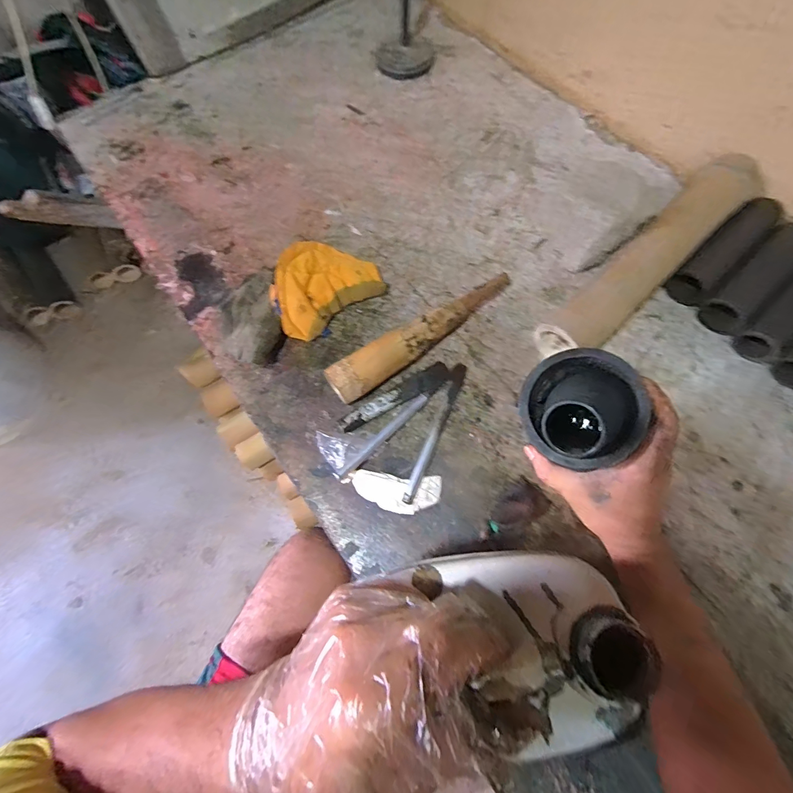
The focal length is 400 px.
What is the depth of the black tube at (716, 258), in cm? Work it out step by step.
Edges: (675, 301), (776, 200)
Physical span ≈ 19.8 cm
Span in pixels = √((776 - 675)² + (301 - 200)²) = 143 px
Depth = focal length · physical span / span in pixels = 400 · 19.8 / 143 = 55.4 cm
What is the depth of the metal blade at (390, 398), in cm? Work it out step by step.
Edges: (338, 426), (449, 370)
Physical span ≈ 15.8 cm
Span in pixels = √((449 - 338)² + (426 - 370)²) = 124 px
Depth = focal length · physical span / span in pixels = 400 · 15.8 / 124 = 51.0 cm
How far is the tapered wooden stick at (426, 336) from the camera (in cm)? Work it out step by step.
Edges: (332, 389), (510, 281)
Physical span ≈ 26.9 cm
Span in pixels = √((510 - 332)² + (389 - 281)²) = 208 px
Depth = focal length · physical span / span in pixels = 400 · 26.9 / 208 = 51.7 cm
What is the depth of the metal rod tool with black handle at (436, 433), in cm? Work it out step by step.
Edges: (462, 364), (408, 504)
Physical span ≈ 18.6 cm
Span in pixels = √((462 - 408)² + (504 - 364)²) = 150 px
Depth = focal length · physical span / span in pixels = 400 · 18.6 / 150 = 49.6 cm
